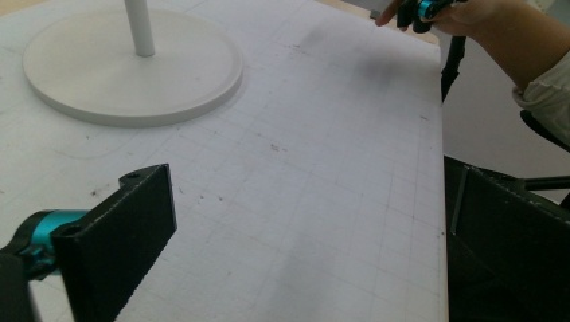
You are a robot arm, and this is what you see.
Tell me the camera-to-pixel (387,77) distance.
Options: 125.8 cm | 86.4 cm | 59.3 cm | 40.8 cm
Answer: 40.8 cm
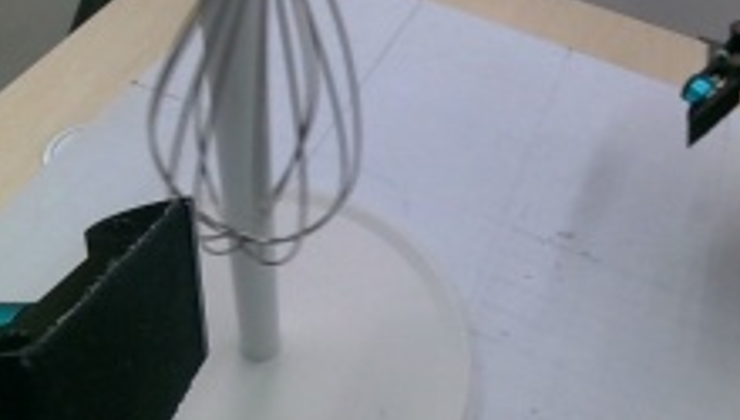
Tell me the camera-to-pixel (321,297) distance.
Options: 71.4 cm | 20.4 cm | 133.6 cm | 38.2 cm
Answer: 38.2 cm
